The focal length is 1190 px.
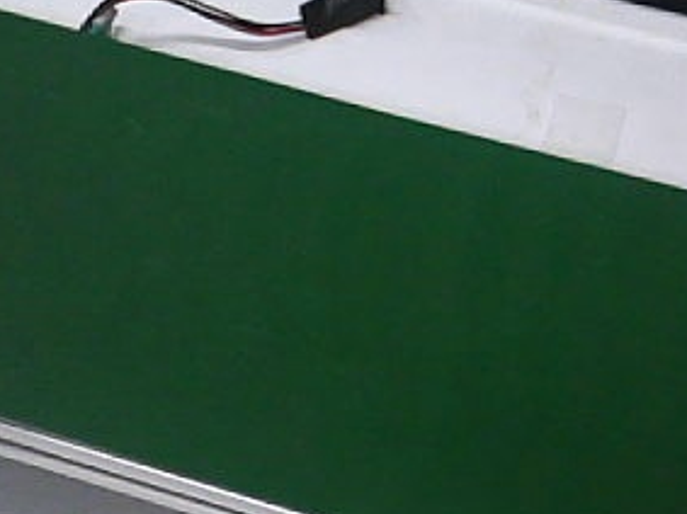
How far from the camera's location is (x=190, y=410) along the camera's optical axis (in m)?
0.33

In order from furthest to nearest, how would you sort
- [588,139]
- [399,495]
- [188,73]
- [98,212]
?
[588,139], [188,73], [98,212], [399,495]

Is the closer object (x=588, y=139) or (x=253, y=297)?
(x=253, y=297)

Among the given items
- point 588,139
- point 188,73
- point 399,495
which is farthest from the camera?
point 588,139

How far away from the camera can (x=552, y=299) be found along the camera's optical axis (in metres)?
0.35

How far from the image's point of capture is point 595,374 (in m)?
0.34

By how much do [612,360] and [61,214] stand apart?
17.3 centimetres

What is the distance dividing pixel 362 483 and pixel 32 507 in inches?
5.10

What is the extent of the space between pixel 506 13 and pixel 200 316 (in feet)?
0.83

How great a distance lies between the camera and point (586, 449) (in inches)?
12.73

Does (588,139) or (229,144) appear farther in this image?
(588,139)

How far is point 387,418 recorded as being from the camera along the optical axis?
0.33m

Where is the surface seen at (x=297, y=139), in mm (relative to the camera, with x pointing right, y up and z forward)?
(-15, 38, 395)

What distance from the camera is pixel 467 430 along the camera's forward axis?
32.7 centimetres

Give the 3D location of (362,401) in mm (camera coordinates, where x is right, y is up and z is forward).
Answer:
(5, -40, 333)

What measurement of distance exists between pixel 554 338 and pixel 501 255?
0.110 feet

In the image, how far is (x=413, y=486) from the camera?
316 millimetres

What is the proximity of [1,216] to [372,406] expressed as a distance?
0.13 m

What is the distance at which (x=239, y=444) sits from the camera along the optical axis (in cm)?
32.4

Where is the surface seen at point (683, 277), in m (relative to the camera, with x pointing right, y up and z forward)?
(0.103, -0.006, 0.360)

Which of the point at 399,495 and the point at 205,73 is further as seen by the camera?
the point at 205,73

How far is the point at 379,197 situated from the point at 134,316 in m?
0.09

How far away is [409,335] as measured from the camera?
0.35m
